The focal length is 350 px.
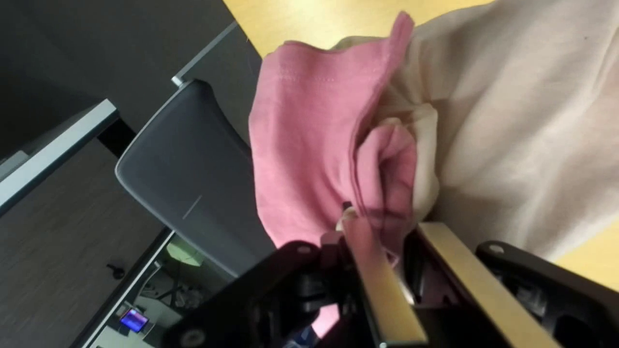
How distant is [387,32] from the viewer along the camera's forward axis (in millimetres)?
472

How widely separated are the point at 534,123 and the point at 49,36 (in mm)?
2820

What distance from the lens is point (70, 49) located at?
2219mm

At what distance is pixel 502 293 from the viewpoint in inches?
3.54

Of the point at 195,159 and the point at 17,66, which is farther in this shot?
the point at 17,66

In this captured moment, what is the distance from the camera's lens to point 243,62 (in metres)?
1.759

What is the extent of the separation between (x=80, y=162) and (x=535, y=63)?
2.897 m

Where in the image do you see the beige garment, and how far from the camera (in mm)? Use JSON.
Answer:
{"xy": [512, 144], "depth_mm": 145}

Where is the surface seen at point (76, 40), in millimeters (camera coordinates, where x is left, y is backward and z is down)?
(1409, -2132, -816)

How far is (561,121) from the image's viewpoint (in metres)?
0.142

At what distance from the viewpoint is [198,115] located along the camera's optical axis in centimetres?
70.1

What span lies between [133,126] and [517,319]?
2924 mm

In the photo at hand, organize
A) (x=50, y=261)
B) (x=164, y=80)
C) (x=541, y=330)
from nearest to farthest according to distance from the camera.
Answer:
(x=541, y=330), (x=164, y=80), (x=50, y=261)

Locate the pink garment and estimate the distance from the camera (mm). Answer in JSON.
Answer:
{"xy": [310, 135], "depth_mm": 163}

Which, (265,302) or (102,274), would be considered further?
(102,274)

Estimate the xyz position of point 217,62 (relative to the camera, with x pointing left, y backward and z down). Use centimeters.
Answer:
(48.2, -182.7, -58.5)

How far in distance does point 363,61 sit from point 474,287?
0.102 m

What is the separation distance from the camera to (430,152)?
141 millimetres

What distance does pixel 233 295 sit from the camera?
0.092 m
